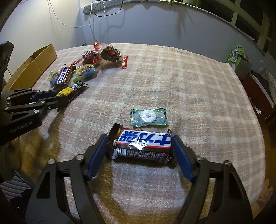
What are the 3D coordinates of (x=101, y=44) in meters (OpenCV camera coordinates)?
(-0.082, -0.139, 0.190)

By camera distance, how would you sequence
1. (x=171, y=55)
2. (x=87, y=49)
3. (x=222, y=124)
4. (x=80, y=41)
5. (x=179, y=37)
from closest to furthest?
(x=222, y=124) < (x=171, y=55) < (x=87, y=49) < (x=179, y=37) < (x=80, y=41)

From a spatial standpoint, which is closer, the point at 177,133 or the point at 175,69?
the point at 177,133

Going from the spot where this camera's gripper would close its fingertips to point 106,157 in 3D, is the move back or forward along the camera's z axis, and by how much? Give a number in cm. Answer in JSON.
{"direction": "back", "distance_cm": 2.3}

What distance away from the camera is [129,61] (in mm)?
218

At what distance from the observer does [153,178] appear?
0.094 meters

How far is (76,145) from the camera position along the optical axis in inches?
4.43

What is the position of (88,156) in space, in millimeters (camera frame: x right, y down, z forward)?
(-38, 37, 69)

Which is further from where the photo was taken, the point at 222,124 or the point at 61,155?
the point at 222,124

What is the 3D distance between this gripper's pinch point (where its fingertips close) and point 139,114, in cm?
3.0

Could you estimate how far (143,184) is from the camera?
9.0cm

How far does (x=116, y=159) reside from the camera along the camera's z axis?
0.106 m

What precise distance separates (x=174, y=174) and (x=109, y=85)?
0.535ft

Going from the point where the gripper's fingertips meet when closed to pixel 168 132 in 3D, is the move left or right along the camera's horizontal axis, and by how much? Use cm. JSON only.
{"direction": "right", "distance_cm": 3.4}

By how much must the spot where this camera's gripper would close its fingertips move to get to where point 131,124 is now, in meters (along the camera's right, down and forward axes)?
(-0.010, -0.018, 0.001)

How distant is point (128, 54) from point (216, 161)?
0.911ft

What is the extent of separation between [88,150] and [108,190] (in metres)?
0.054

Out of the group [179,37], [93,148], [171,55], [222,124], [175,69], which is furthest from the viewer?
[179,37]

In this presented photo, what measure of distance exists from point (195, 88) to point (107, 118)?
0.156 meters

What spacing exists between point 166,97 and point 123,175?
124 millimetres

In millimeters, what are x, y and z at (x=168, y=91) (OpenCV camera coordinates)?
(48, -28, 166)

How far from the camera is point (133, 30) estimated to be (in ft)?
1.854

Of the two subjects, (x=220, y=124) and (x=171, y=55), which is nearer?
(x=220, y=124)

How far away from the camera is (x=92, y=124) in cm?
13.0

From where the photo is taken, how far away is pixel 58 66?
227 millimetres

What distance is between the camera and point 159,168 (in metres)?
0.100

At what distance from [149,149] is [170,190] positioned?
0.055 meters
